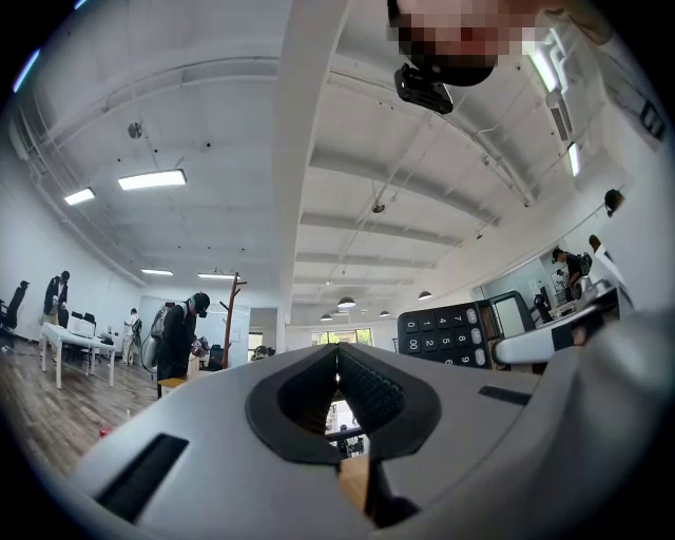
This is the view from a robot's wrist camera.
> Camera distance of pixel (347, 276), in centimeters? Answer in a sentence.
The distance from the camera to pixel (347, 276) is 627.6 cm.
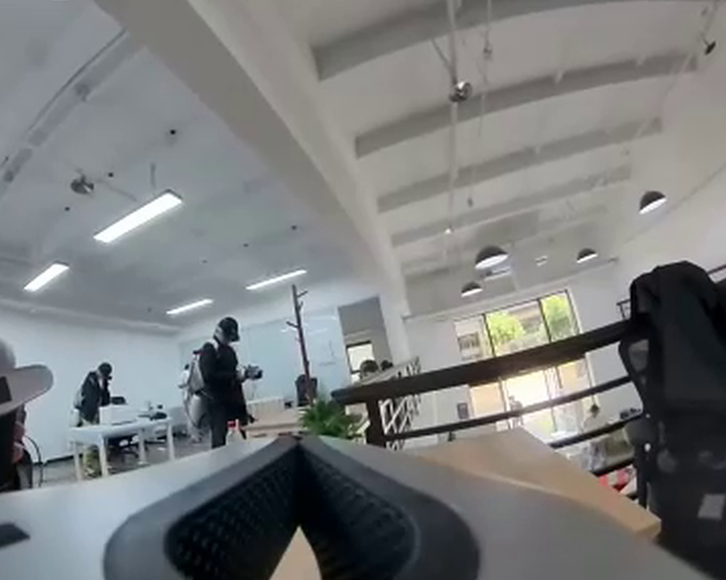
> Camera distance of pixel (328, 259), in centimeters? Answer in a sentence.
The distance from the camera to pixel (328, 259) is 668.3 cm.
